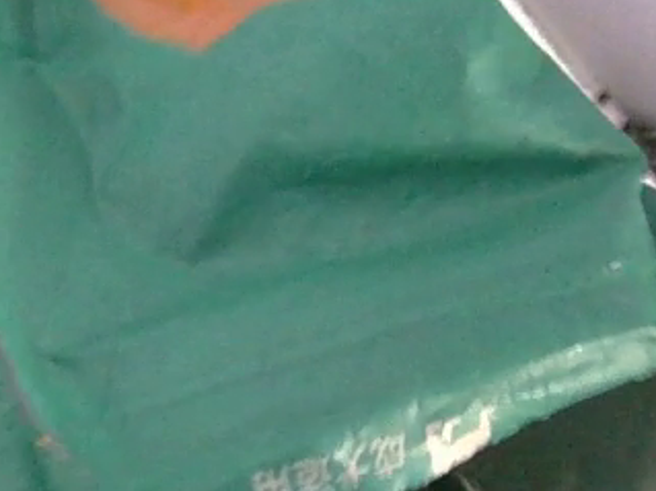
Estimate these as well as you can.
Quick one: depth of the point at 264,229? 100 millimetres or so.
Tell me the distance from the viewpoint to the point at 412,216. Depth: 101 millimetres.
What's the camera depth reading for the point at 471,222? I'd say 101 millimetres.
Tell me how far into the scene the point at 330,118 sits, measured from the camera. The point at 330,118 sits about 102 millimetres away.
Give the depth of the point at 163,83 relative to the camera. About 109 millimetres from the camera.
